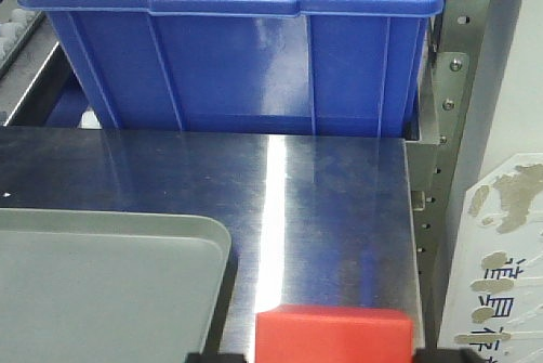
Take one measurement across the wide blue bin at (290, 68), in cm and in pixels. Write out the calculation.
Physical span ≈ 32.1 cm
Edges: (74, 68), (418, 68)
Span in the image = 418 − 74 = 344 px
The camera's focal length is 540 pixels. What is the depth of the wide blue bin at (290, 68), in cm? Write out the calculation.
Distance = focal length × physical span ÷ span in the image = 540 × 32.1 ÷ 344 = 50.4 cm
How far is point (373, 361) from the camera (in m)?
0.108
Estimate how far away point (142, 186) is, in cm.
48.0
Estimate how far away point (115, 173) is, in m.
0.496
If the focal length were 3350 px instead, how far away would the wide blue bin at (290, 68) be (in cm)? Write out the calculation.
Distance = focal length × physical span ÷ span in the image = 3350 × 32.1 ÷ 344 = 312.6 cm
